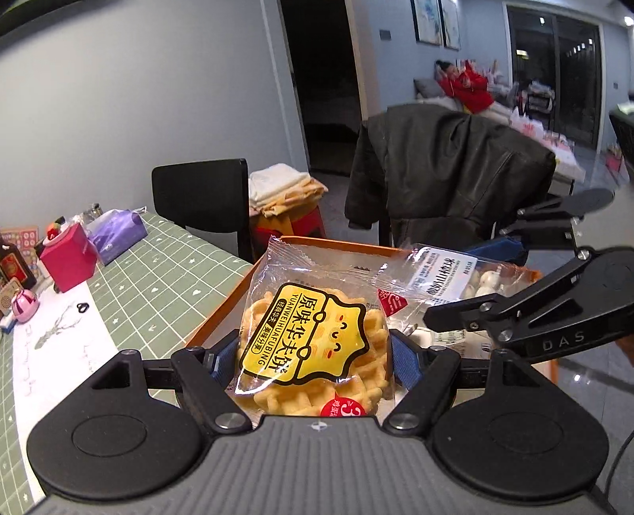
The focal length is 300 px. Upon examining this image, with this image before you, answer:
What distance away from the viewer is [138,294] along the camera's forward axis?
1.628 ft

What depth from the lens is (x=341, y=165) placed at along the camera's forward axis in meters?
2.760

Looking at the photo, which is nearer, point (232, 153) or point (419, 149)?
point (419, 149)

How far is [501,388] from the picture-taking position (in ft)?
0.208

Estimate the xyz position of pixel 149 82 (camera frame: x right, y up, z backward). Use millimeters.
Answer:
(-609, 660, -781)

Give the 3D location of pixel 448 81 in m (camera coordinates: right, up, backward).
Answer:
(1.435, 2.047, -2.600)

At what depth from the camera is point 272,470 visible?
4.5 cm

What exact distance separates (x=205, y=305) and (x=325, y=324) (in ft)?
1.197

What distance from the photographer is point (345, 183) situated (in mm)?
2530

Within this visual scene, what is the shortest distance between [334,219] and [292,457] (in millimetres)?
2083

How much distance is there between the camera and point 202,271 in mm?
519

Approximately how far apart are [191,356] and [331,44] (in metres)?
2.566

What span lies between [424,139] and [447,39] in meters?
3.640

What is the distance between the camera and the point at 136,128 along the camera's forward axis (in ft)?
2.685

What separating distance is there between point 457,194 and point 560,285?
538 millimetres

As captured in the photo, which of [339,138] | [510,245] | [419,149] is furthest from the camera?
[339,138]

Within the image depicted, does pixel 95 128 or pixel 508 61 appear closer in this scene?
pixel 95 128

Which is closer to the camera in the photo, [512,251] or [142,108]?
[512,251]

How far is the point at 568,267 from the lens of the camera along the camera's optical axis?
10.5 cm

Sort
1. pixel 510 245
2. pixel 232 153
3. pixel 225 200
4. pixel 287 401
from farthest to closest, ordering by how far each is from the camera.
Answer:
pixel 232 153, pixel 225 200, pixel 510 245, pixel 287 401

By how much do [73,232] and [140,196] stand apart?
1.363 feet

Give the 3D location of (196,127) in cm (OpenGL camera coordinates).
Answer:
(-48.5, 54.5, -100.3)

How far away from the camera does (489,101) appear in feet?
8.340
